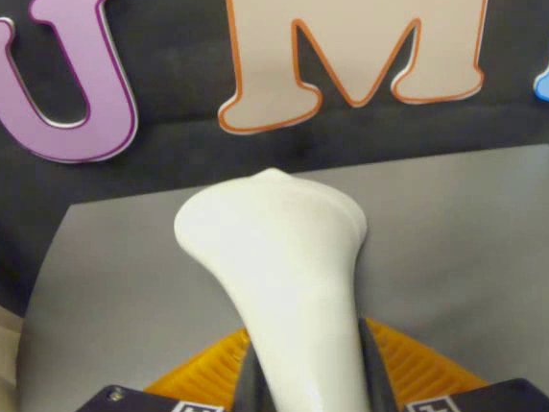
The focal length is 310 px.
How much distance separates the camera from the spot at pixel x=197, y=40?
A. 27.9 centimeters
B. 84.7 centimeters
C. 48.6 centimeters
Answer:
A
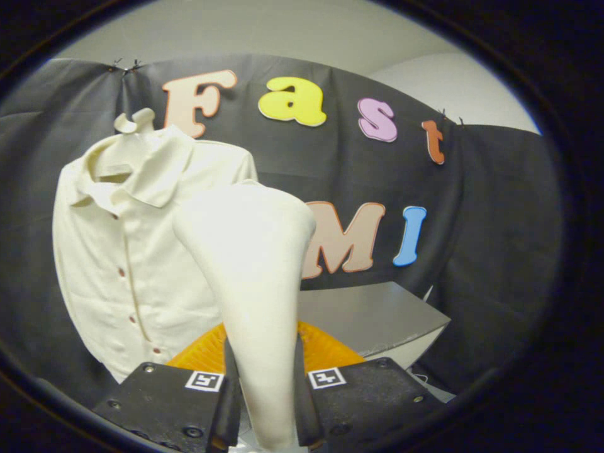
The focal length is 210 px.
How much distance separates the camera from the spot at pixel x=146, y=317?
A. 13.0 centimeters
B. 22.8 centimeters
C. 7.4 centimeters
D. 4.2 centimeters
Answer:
B
